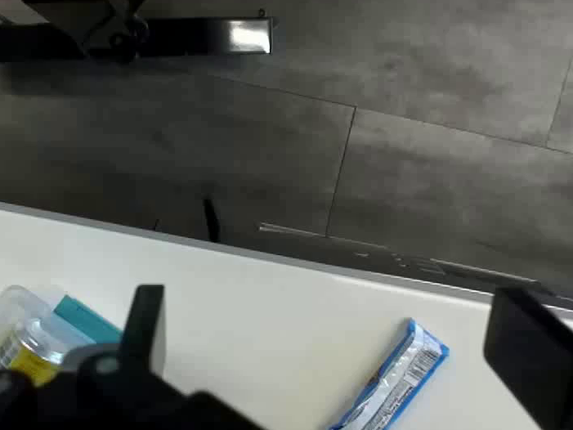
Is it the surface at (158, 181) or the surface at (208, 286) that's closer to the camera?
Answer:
Weighing the surface at (158, 181) against the surface at (208, 286) for camera distance, the nearer is the surface at (208, 286).
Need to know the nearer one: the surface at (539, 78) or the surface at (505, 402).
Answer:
Comparing the surface at (539, 78) and the surface at (505, 402), the smaller distance from the camera belongs to the surface at (505, 402).
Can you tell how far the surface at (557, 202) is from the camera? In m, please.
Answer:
From the lens, the surface at (557, 202) is about 1.54 metres away.
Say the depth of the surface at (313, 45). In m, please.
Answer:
Seen from the camera, the surface at (313, 45) lies at a depth of 1.38 metres.
